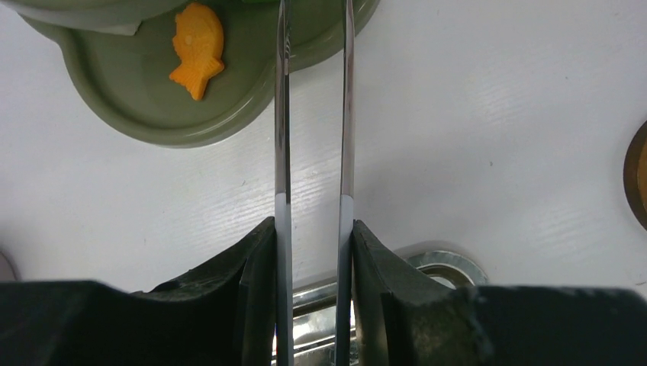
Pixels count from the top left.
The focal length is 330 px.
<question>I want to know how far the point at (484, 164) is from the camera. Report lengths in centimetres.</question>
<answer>22.7</answer>
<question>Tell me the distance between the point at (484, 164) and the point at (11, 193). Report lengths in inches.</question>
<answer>13.9</answer>
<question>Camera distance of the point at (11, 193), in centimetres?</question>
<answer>25.2</answer>
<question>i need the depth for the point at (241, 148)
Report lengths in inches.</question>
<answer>9.4</answer>
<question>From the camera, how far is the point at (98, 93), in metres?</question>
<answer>0.236</answer>
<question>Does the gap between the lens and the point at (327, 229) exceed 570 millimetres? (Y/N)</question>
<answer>N</answer>
